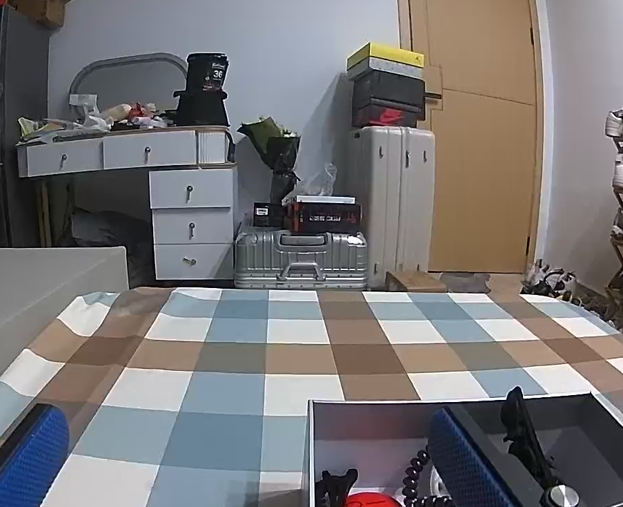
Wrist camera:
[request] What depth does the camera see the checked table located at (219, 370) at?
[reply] 1.2 ft
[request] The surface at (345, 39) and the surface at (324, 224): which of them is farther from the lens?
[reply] the surface at (345, 39)
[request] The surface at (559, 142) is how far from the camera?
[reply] 7.0 ft
